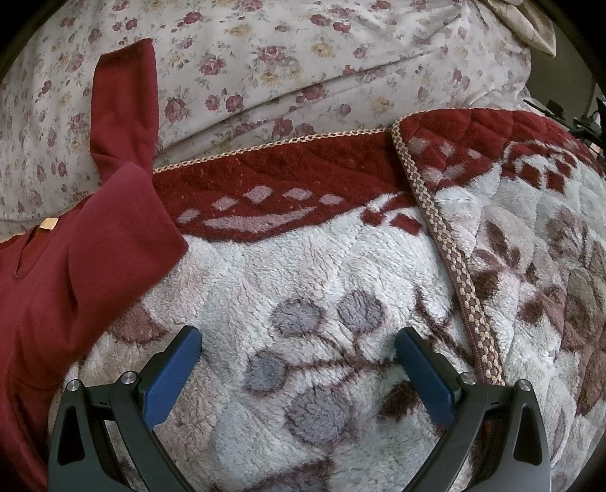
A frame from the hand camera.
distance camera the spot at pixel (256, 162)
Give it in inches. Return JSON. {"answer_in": 8.5}
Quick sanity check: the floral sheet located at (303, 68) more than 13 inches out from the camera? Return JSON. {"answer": false}
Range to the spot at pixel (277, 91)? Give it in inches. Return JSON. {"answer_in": 7.6}
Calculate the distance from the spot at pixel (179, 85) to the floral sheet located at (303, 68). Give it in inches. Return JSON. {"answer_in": 5.3}
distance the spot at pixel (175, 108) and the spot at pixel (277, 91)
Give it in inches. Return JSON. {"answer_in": 4.4}
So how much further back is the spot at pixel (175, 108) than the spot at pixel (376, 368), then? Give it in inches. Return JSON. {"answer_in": 3.5}
